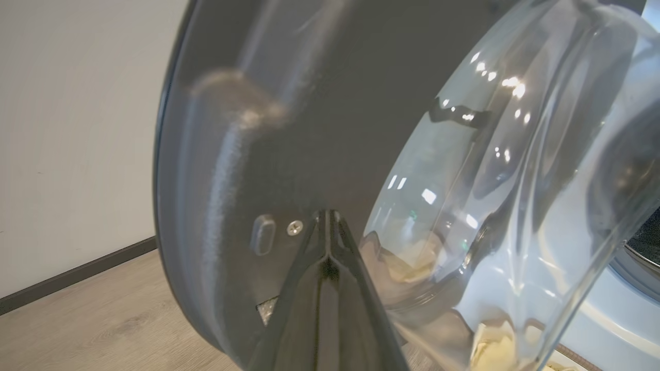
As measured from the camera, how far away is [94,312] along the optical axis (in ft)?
1.543

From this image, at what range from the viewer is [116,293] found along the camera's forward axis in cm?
50.7
